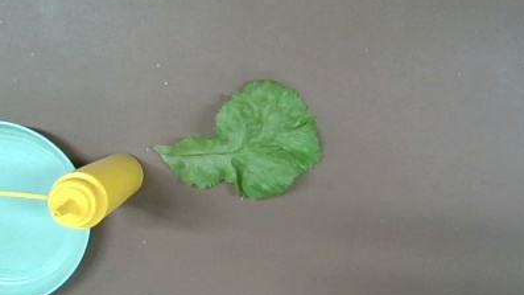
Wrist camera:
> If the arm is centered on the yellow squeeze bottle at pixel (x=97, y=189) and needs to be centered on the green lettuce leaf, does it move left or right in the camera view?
right
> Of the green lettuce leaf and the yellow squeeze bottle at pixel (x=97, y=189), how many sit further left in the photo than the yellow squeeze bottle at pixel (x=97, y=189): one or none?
none
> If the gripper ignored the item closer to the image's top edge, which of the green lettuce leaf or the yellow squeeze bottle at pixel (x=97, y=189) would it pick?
the yellow squeeze bottle
